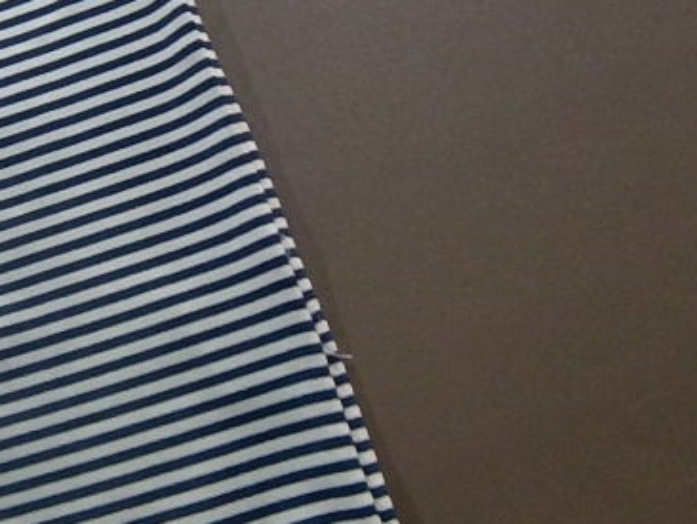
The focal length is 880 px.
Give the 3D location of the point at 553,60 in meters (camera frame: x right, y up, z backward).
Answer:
(0.059, 0.059, -0.259)

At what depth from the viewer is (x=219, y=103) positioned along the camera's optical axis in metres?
0.256

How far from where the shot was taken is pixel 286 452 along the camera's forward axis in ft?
0.808

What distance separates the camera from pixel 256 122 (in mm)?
261

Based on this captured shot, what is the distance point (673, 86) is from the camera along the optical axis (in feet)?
0.843

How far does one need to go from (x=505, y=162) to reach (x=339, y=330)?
0.067 meters

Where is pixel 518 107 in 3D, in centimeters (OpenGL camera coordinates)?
(4.9, 4.5, -25.8)

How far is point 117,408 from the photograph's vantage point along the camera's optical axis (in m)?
0.251

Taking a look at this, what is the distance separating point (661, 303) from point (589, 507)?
0.190 ft

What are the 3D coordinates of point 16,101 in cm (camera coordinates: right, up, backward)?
(-10.3, 4.9, -26.2)

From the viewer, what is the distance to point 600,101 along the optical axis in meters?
0.257

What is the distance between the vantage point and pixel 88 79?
0.263 metres

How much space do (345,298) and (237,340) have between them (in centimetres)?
3.3

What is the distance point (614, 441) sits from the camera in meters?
0.248

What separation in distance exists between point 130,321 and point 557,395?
0.121 m

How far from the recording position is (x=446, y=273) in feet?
0.834

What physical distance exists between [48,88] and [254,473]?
131 millimetres

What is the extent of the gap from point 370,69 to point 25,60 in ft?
0.353
